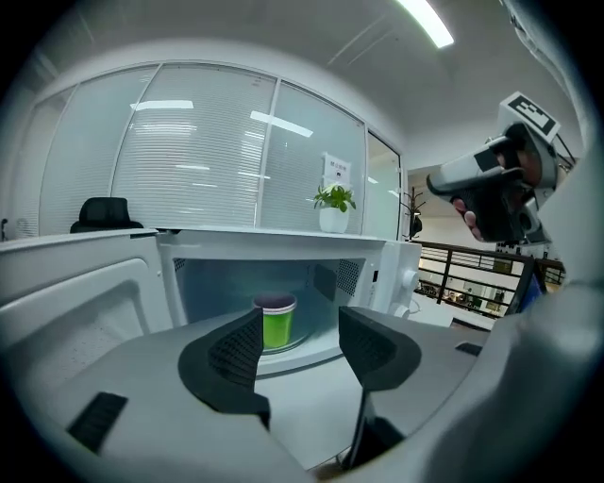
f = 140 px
closest to cam between the cup @ [278, 323] and the point at [318, 183]? Tell me briefly. Should be the cup @ [278, 323].
Could you tell me how far apart the microwave @ [383, 260] and the point at [346, 255] really are? Tell me briefly. My estimate is 90 millimetres.
what is distance of the point at [427, 254] to the camera
Tell me briefly. 2128 millimetres, roughly.
